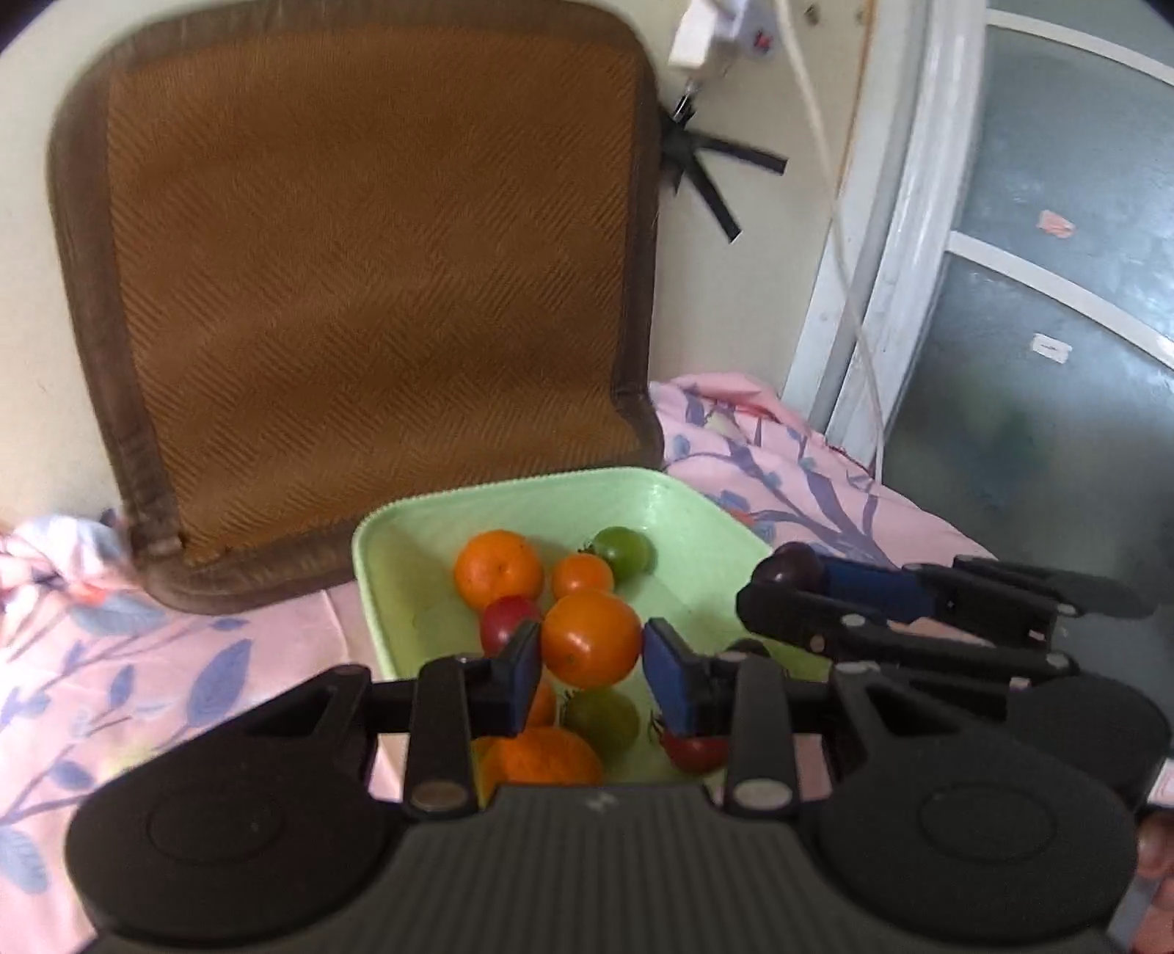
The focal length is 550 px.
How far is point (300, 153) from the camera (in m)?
0.208
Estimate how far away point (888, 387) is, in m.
0.514
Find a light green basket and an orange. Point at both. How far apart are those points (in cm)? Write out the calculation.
Light green basket: at (409, 544), depth ≈ 24.0 cm
Orange: at (499, 564), depth ≈ 23.8 cm
Gap in the image plane ≈ 4.3 cm
Depth gap = 24.0 − 23.8 = 0.2 cm
Straight-line distance = √(gap in the image plane² + depth gap²) = √(4.3² + 0.2²) = 4.3 cm
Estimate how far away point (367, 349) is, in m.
0.291
